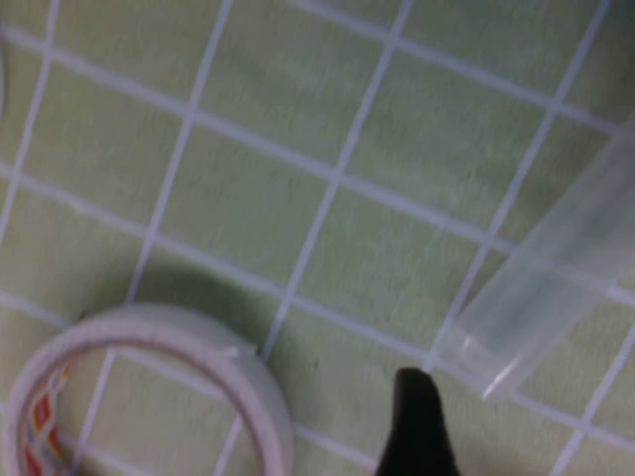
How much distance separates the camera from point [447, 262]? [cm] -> The depth is 18.4cm.
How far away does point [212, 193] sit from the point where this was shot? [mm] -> 191mm, roughly.
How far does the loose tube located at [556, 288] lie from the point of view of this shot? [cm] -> About 18.1cm.
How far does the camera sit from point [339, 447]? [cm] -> 20.0cm or so.
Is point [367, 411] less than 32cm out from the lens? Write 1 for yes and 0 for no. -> 1
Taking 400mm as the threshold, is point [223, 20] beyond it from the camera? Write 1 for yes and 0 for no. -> 0
